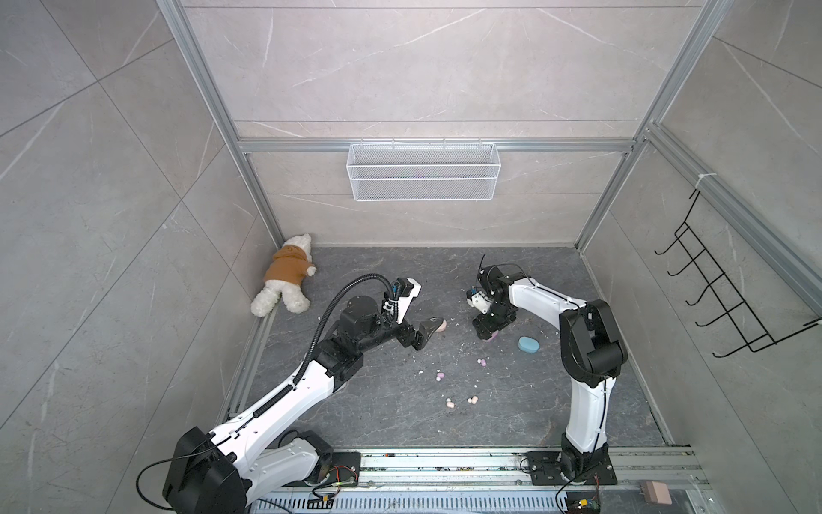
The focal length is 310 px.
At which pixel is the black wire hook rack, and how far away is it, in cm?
(685, 234), 78.5 cm
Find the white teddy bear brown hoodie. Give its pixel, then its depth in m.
(289, 266), 1.070 m
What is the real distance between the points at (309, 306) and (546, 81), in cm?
95.7
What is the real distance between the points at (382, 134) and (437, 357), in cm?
68.4
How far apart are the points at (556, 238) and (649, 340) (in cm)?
49.0
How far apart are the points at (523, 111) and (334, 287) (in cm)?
81.1
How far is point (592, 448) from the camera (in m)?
0.635
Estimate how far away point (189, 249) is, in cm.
76.2
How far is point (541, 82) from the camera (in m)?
0.821
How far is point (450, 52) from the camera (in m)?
0.765
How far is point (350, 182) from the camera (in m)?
0.908
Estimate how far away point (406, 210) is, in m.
1.143
